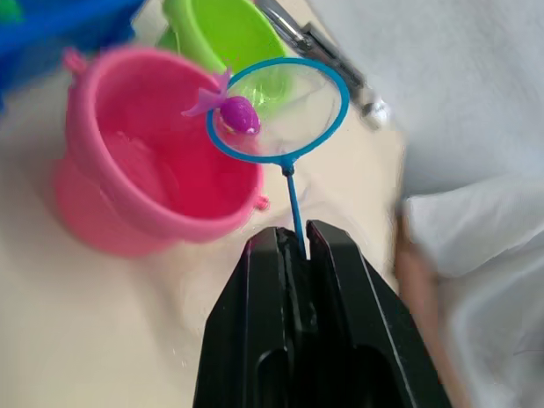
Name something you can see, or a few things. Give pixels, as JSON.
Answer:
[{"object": "blue net", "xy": [278, 109]}]

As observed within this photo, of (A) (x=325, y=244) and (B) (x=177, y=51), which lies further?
(B) (x=177, y=51)

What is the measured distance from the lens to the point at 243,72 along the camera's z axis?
0.187 m

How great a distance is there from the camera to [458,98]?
0.747 m

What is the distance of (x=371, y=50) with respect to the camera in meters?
0.734

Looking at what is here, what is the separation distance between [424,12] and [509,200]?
15.14 inches

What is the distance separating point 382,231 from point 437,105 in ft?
1.368

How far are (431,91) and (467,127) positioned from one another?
0.125 m

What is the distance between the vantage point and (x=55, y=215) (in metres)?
0.207

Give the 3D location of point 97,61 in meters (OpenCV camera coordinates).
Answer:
(-0.089, -0.073, 0.172)

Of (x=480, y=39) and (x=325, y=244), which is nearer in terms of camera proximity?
(x=325, y=244)

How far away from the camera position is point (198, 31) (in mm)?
240

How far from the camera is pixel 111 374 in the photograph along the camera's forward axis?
7.78 inches

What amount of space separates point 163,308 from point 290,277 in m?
0.184

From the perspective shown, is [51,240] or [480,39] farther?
[480,39]

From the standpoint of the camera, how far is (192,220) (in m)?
0.179

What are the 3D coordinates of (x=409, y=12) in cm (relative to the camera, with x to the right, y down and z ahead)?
(26.7, -37.1, 65.5)

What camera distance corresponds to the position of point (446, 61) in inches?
27.43
